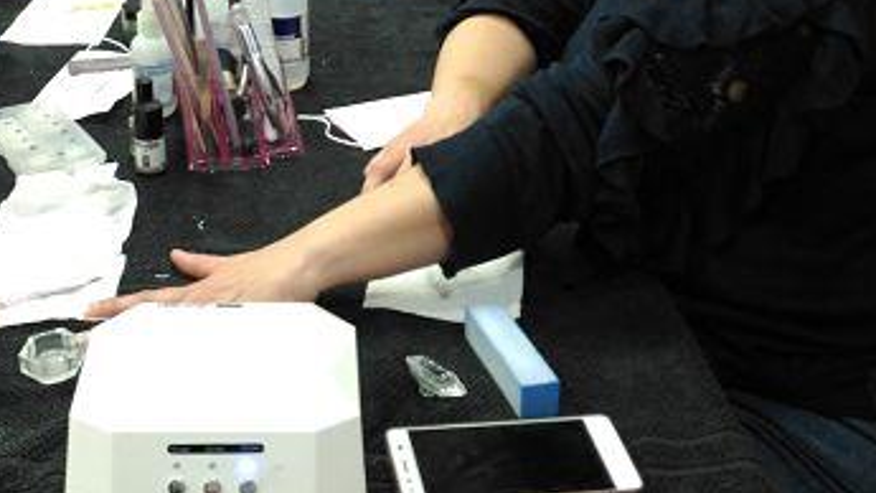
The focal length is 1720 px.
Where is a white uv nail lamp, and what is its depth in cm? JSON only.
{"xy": [219, 428], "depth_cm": 104.5}
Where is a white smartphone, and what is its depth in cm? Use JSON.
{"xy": [511, 463], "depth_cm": 108.8}
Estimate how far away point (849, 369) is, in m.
1.248
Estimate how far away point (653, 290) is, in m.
1.248
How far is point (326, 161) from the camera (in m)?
1.438
